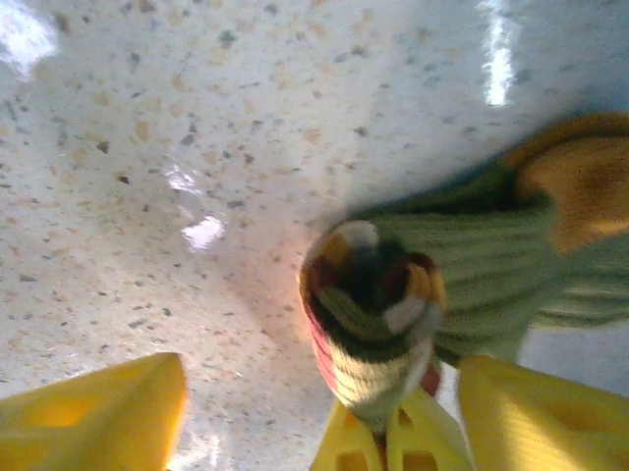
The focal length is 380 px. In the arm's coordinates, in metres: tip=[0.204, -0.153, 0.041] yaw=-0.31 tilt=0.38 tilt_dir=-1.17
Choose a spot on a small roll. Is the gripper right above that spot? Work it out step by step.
Small roll: pixel (373, 314)
Going straight down, the gripper lands at: (314, 357)
Gap right in the image ≈ 0.013 m
Gap up in the image ≈ 0.015 m
Image right, in the arm's axes = (cos(yaw), sin(yaw)) = (cos(-0.31), sin(-0.31)) = (0.952, -0.305)
Image up, in the arm's axes = (-sin(yaw), cos(yaw)) = (0.305, 0.952)
Move = gap right * image right + gap up * image up = 0.013 * (0.952, -0.305) + 0.015 * (0.305, 0.952) = (0.017, 0.010) m
Target = tip + move = (0.204, -0.153) + (0.017, 0.010) = (0.221, -0.143) m
Distance to move = sqrt(0.017^2 + 0.010^2) = 0.01972 m
Lined up (within 0.02 m)? 0.01972 < 0.02, so yes
